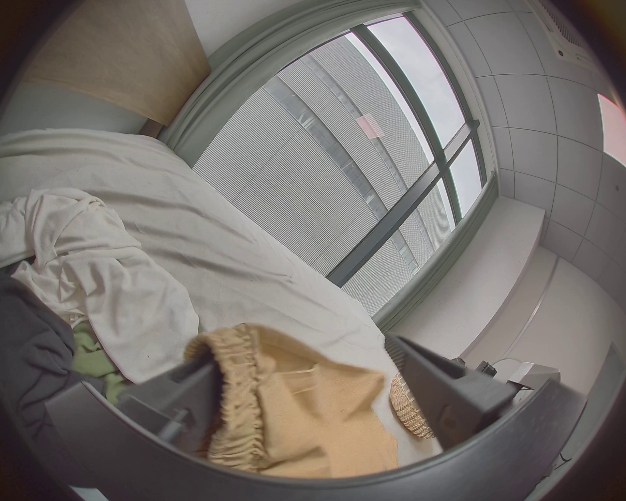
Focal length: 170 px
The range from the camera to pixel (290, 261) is 91.2 cm.
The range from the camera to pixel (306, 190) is 111.2 cm.
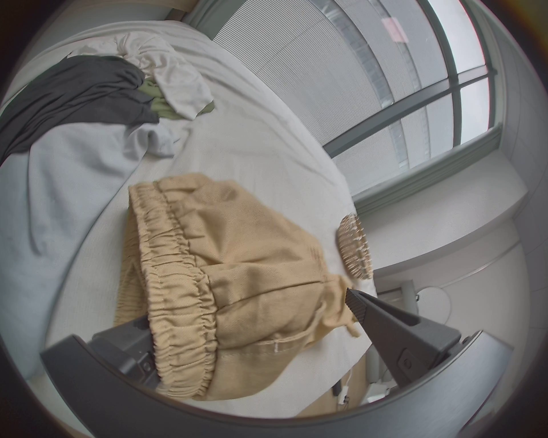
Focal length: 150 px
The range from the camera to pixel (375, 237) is 168.7 cm.
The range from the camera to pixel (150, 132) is 13.6 cm.
